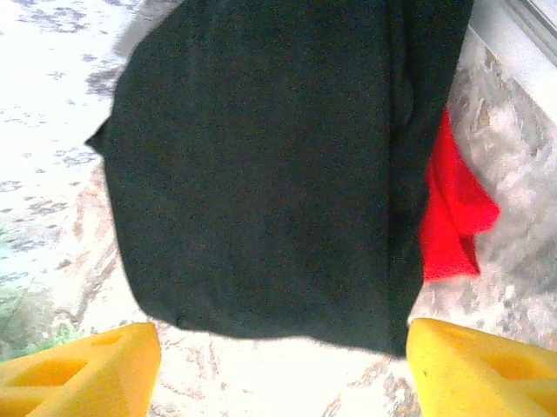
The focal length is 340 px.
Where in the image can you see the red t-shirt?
[451,221]

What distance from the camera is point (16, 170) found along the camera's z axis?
37.8cm

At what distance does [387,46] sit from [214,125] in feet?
0.369

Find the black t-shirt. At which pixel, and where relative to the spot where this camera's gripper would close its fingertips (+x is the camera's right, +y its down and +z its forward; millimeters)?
(262, 164), offset (-11, -60, 97)

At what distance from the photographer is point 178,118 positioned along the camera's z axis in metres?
0.240

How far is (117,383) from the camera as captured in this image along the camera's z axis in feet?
0.237

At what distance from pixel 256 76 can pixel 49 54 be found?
0.211 meters

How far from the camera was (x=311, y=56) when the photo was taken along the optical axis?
0.542 feet

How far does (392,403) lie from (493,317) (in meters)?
0.090

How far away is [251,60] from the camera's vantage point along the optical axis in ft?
0.621

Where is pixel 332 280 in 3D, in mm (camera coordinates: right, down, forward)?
(26, 35, 168)

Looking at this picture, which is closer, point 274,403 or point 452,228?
point 452,228

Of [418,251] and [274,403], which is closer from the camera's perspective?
[418,251]

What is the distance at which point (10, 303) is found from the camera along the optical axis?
0.690m

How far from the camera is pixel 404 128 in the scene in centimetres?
15.6

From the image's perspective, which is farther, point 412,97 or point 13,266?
point 13,266

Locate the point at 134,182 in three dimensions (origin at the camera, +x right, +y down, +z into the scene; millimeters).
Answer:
(-117, -21, 273)

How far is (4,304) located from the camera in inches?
26.78

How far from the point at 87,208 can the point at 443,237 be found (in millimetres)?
457
